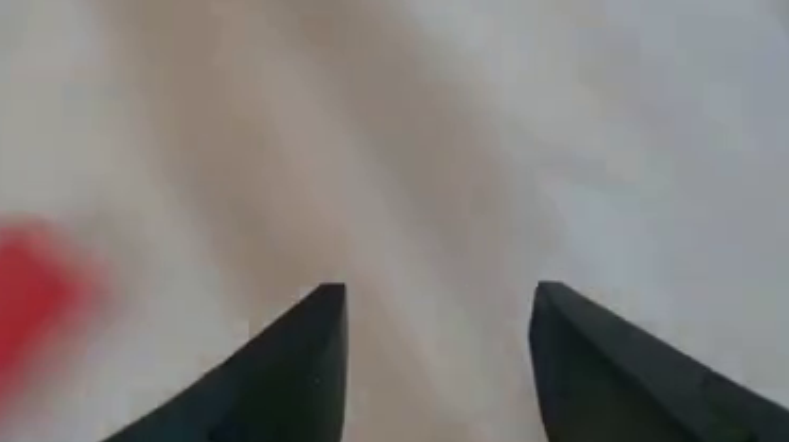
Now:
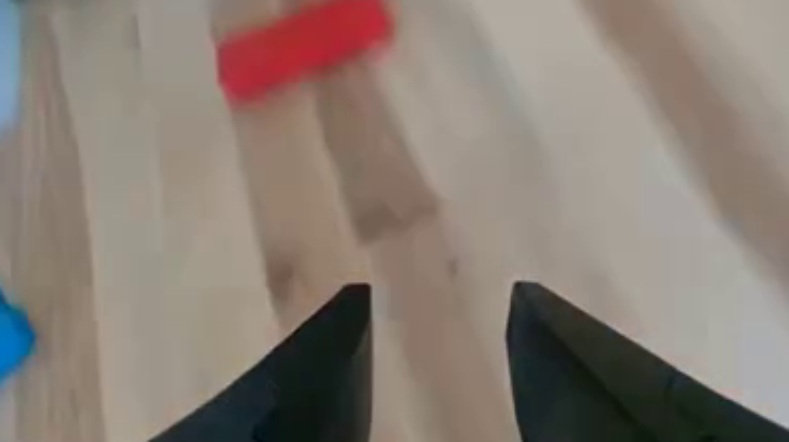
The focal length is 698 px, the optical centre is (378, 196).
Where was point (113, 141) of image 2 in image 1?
out of view
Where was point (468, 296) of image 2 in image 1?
out of view
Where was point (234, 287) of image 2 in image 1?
out of view
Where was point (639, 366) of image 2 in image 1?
on the gripper
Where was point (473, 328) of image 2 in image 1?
out of view
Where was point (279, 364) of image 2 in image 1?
on the gripper
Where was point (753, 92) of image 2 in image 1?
out of view
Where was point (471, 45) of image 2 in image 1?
out of view
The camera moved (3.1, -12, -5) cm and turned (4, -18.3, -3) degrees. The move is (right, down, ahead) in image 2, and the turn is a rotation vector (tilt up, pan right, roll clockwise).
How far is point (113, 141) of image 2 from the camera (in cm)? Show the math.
Match in image 1: out of view, so can't triangulate
Depth ≈ 37.6 cm
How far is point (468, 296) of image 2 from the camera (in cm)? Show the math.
Match in image 1: out of view, so can't triangulate
Depth ≈ 26.6 cm
